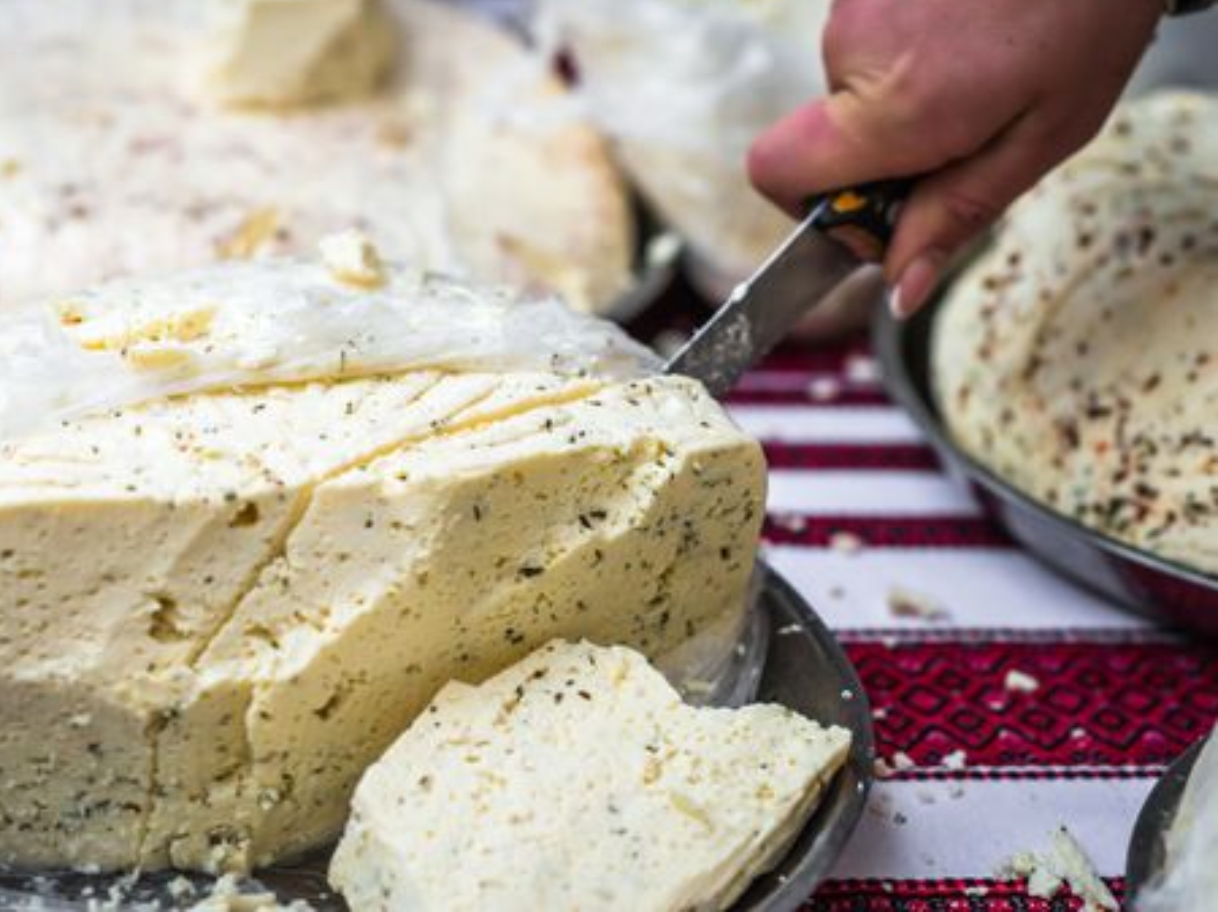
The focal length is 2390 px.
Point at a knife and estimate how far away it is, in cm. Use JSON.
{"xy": [791, 282], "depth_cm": 69.3}
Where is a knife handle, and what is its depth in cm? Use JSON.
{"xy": [864, 215], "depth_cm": 69.5}
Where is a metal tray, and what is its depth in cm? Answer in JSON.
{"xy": [1157, 824], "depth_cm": 59.5}
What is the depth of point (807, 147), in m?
0.689
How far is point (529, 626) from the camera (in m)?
0.612
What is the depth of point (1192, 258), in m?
0.754
